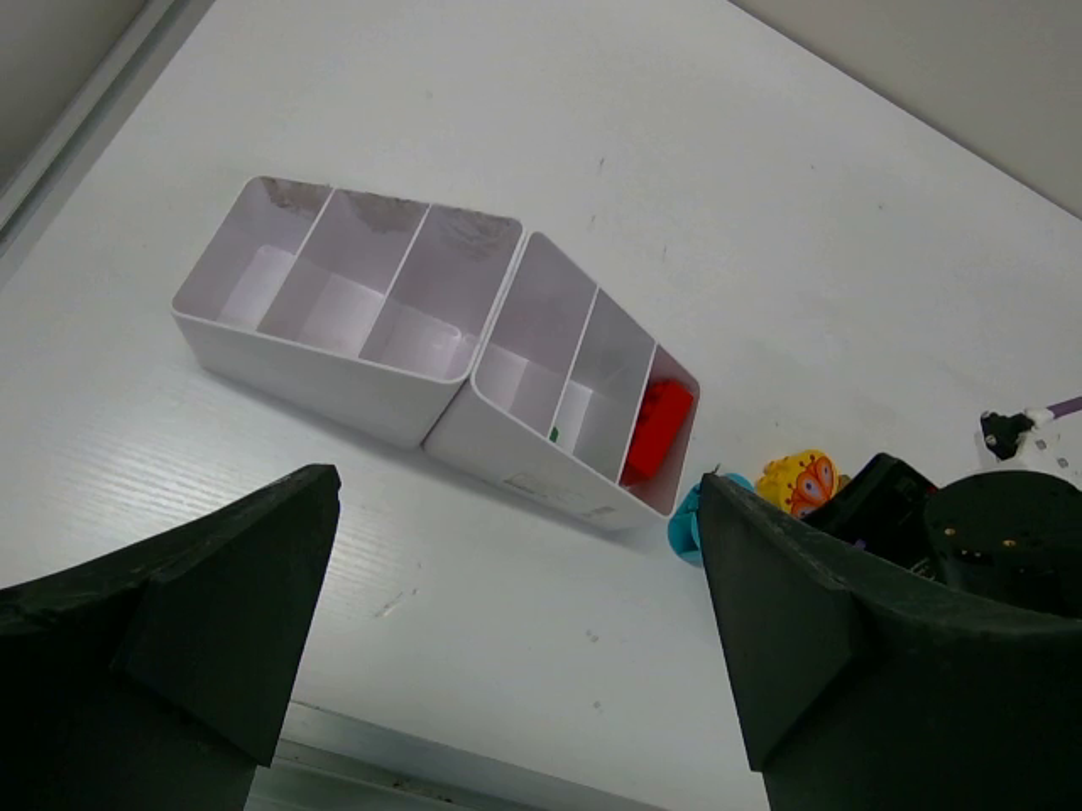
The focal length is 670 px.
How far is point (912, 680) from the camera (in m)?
0.06
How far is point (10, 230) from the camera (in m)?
0.38
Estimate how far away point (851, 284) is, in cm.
59.0
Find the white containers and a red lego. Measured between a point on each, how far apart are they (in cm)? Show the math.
White containers: at (322, 381), depth ≈ 34.0 cm
Red lego: at (655, 431), depth ≈ 39.6 cm
Difference in the image plane ≈ 18.2 cm
Depth difference = 39.6 - 34.0 = 5.6 cm
Total distance = sqrt(difference in the image plane^2 + depth difference^2) = sqrt(18.2^2 + 5.6^2) = 19.0 cm
